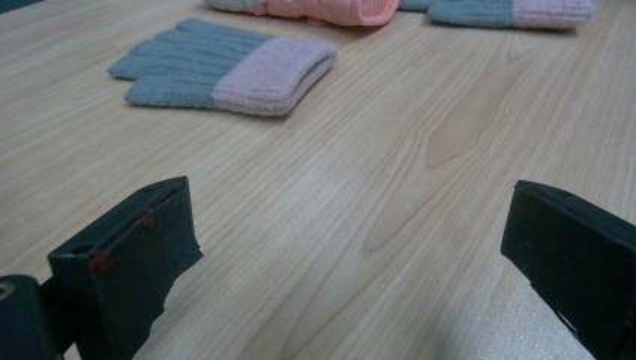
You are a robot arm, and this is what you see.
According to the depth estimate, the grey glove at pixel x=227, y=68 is 218 mm from the camera.
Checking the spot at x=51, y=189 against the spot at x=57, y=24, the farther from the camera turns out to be the spot at x=57, y=24.
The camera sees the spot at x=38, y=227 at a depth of 150 mm.
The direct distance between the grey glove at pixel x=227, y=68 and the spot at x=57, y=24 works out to 237 mm.
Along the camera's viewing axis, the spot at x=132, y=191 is 163 mm out.
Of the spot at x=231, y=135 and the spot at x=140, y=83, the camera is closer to the spot at x=231, y=135.
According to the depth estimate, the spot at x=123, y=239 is 65 mm from the camera.
